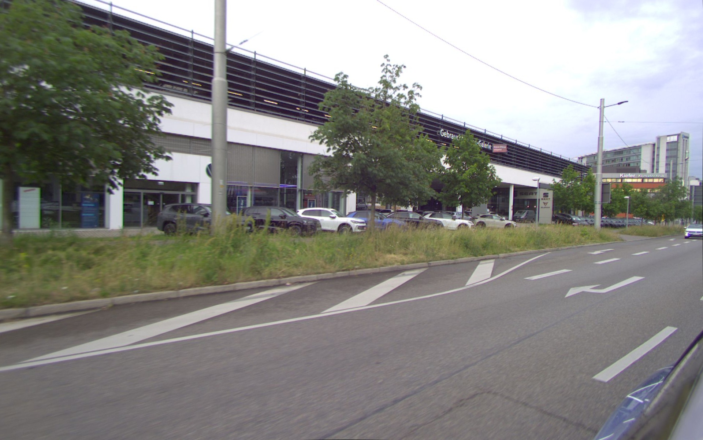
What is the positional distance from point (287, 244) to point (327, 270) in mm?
2423

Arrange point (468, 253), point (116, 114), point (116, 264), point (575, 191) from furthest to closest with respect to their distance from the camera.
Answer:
point (575, 191)
point (468, 253)
point (116, 114)
point (116, 264)

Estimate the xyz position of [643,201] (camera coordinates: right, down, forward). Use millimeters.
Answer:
(34149, -1617, 41891)

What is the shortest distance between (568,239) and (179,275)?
2242 cm

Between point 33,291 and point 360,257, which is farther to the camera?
point 360,257

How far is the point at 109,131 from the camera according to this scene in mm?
9836

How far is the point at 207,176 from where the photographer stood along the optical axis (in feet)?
82.9

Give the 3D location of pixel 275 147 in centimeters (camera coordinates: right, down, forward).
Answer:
(-577, -523, 2921)

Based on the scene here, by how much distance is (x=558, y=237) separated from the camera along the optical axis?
67.4 ft

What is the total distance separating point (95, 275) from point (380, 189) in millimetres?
9906

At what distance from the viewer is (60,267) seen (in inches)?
278

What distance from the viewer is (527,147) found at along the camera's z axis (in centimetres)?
6267

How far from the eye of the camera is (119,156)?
9869mm

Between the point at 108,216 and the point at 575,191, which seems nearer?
the point at 108,216

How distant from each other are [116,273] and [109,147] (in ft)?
14.3

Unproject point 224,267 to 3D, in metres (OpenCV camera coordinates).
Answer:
(-2.68, 1.09, 7.94)

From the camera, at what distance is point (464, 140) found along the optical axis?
33.2 meters

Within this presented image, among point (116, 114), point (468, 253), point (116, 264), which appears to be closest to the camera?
point (116, 264)

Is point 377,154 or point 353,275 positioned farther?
point 377,154

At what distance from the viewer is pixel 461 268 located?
1134cm

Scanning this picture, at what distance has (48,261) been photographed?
7.02 meters

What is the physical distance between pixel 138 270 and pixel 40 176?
18.0ft

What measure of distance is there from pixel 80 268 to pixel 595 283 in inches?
463
